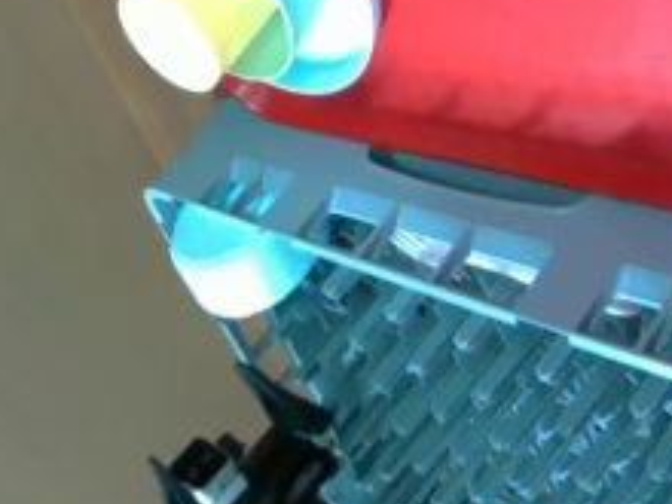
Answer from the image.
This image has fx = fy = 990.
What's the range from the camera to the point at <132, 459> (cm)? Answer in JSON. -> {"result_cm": 100.5}
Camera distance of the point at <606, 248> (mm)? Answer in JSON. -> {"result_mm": 555}
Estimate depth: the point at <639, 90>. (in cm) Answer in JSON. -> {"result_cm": 52.4}
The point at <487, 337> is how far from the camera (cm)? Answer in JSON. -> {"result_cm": 74.8}
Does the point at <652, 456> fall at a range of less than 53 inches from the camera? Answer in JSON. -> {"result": true}
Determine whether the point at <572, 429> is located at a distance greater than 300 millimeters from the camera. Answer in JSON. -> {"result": true}
